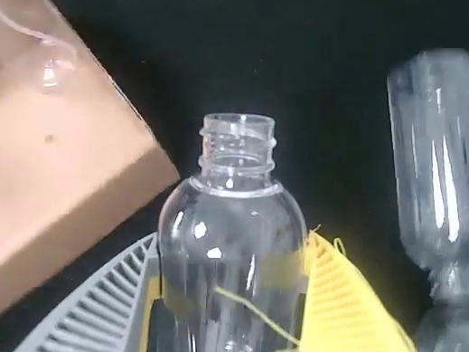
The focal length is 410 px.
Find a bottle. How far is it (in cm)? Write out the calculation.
Position in the image: (232, 226)
Edge pixels: (160, 261), (301, 262)
Size in pixels = √((301 - 160)² + (262 - 261)²) = 141 px
True size ≈ 4.0 cm
Depth = focal length × true size / size in pixels = 410 × 4.0 / 141 = 11.6 cm
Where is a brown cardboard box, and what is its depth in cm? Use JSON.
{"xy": [45, 169], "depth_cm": 34.8}
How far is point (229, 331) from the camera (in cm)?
11.3
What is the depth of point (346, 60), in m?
0.32
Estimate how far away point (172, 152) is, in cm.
32.2
